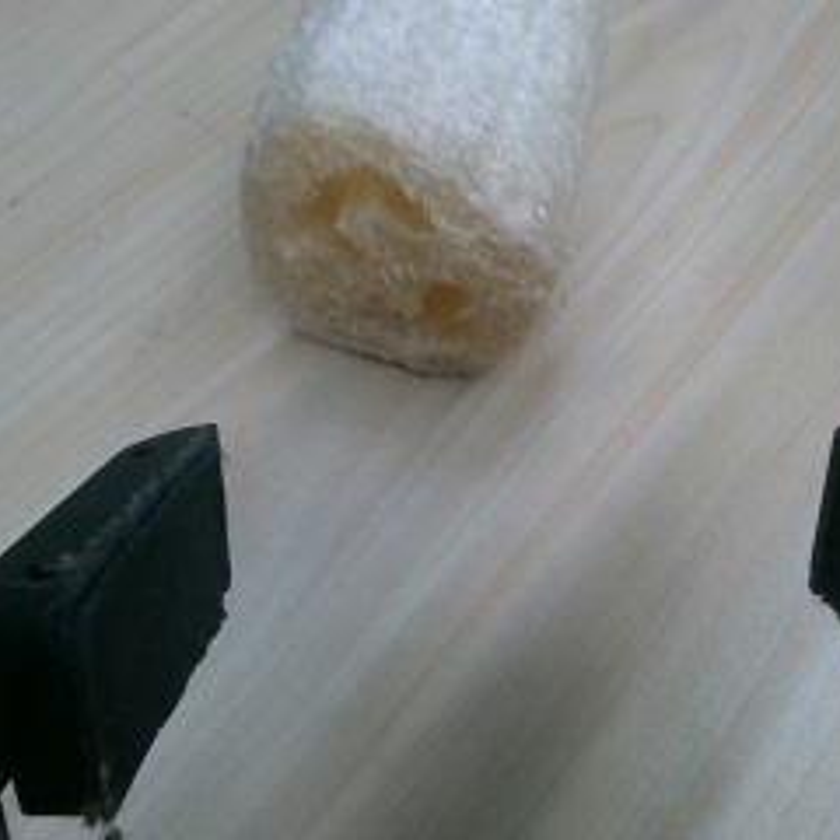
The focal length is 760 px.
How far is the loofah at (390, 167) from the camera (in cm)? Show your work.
Real size ≈ 5.5 cm
Edge pixels: (245, 145), (570, 196)
Size in pixels = √((570 − 245)² + (196 − 145)²) = 329 px
Distance from the camera = focal length × real size ÷ size in pixels = 760 × 5.5 ÷ 329 = 12.7 cm
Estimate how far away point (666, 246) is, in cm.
18.0
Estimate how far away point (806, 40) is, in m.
0.21
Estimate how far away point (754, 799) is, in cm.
13.0
